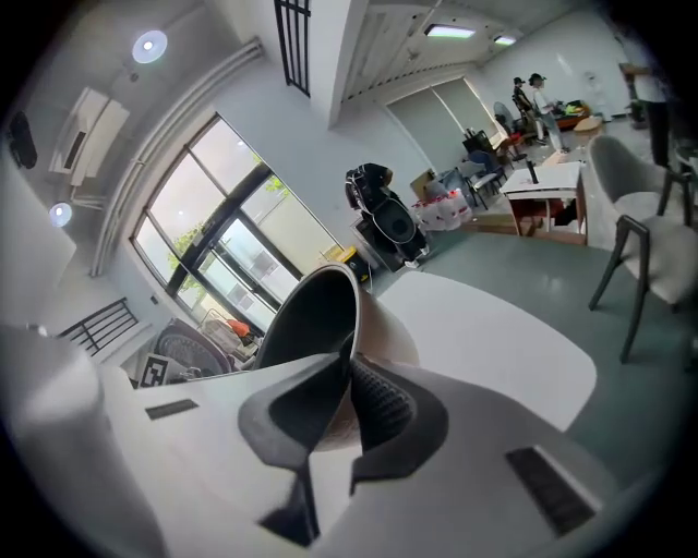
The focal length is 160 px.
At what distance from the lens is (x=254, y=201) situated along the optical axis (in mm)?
2628

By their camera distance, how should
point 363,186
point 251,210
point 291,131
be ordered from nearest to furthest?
point 363,186
point 291,131
point 251,210

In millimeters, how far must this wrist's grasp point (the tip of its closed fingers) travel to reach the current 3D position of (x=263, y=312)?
3627

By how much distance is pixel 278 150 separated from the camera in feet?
7.266

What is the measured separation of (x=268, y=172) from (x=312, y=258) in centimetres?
179.5

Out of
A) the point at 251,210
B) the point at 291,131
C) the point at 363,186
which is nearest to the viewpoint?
the point at 363,186

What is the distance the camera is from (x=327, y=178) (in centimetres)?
247.4

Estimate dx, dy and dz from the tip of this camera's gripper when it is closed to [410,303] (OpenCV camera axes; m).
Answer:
(0.184, 0.029, 0.355)

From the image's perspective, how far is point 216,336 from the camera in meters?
2.586

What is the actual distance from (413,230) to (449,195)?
117.2cm

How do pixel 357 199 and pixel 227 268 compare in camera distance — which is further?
pixel 227 268

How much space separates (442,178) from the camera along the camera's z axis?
2286 millimetres

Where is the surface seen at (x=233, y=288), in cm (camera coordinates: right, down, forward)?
(-235.4, 25.6, 293.2)

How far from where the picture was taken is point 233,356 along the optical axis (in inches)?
122.27

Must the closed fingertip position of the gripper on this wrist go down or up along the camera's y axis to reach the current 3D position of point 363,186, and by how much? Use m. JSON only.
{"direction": "up", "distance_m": 0.951}

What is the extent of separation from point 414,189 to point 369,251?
1506mm

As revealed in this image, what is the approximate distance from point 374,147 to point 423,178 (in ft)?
3.458

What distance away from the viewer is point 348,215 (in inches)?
106.19

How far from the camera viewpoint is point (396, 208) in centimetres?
153.1

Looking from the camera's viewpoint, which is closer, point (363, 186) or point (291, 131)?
point (363, 186)

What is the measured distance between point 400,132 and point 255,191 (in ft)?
9.438

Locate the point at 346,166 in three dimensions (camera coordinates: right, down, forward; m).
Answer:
(-0.063, -1.832, 2.453)

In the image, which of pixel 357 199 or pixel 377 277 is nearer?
pixel 357 199

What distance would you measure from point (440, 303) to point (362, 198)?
1.461m

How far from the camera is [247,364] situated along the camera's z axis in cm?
307.5

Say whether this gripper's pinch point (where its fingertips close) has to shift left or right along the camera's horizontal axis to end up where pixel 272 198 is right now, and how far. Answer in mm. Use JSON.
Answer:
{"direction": "left", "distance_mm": 1411}

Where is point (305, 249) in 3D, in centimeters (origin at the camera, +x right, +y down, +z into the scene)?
(-82.8, -50.1, 300.7)
